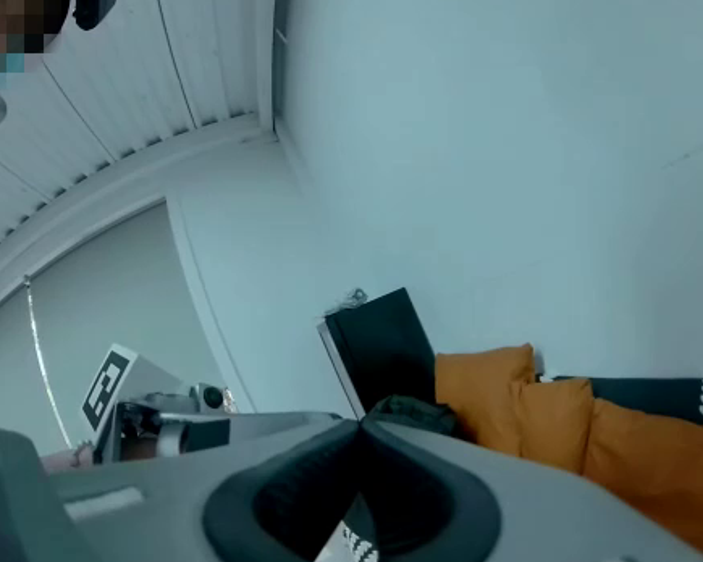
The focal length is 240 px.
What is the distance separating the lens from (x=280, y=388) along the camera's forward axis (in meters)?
1.50

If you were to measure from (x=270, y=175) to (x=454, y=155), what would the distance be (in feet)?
5.41

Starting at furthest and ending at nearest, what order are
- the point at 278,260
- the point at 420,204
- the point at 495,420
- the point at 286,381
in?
the point at 278,260
the point at 286,381
the point at 420,204
the point at 495,420

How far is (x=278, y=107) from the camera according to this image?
1872 millimetres

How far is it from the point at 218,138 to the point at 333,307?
1.83 meters

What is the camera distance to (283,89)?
1.68 metres

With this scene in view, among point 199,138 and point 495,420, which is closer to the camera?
point 495,420

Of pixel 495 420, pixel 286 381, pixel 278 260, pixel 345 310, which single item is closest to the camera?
pixel 495 420

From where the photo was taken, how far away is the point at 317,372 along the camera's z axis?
1.58 metres

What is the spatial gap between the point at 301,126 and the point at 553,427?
2057 mm

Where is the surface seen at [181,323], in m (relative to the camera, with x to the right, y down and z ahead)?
(-1.286, 0.306, 1.623)

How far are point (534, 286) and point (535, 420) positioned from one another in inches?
13.34

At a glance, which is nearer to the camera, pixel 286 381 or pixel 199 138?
pixel 286 381

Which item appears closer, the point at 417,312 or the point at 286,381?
the point at 417,312

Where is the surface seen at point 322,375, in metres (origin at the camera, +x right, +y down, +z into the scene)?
(-0.202, 0.643, 1.579)

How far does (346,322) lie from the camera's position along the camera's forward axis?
1.05 metres

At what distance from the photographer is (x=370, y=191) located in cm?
112.2

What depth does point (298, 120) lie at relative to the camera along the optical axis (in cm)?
161.9

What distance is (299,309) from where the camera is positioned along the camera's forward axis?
166.8 cm

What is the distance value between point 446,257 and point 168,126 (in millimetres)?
2308

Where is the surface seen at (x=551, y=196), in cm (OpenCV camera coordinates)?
(44.9, -20.0, 44.4)

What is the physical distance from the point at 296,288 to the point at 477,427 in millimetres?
1396

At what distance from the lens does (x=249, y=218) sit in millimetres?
1764
